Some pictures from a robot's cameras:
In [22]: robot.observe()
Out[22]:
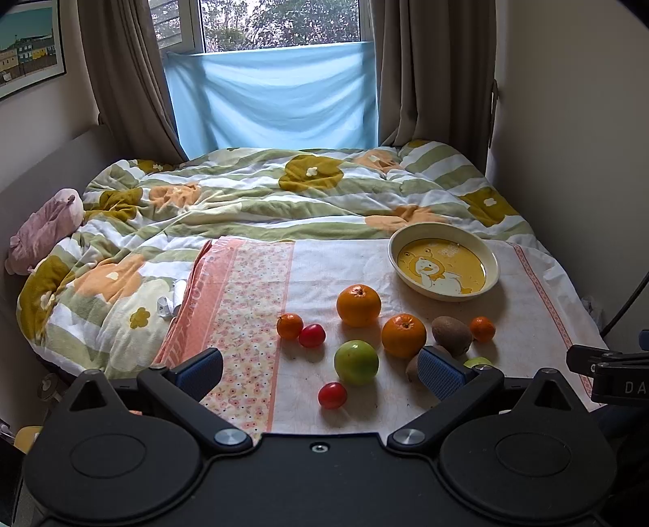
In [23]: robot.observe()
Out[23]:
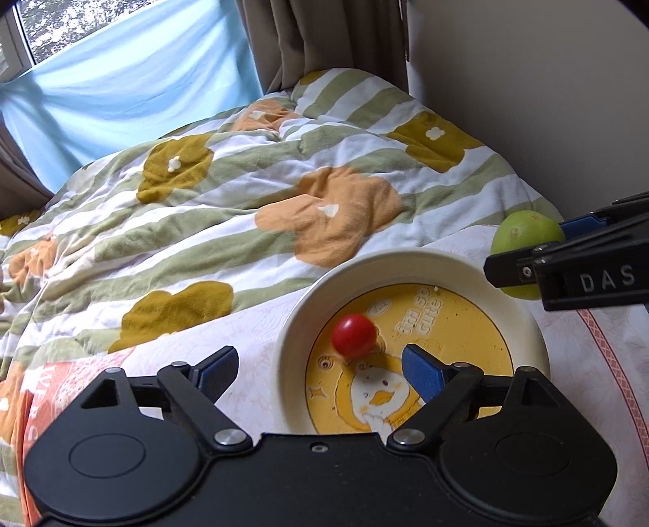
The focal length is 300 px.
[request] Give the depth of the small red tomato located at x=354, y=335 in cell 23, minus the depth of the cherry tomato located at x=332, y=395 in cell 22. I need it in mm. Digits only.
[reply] -115
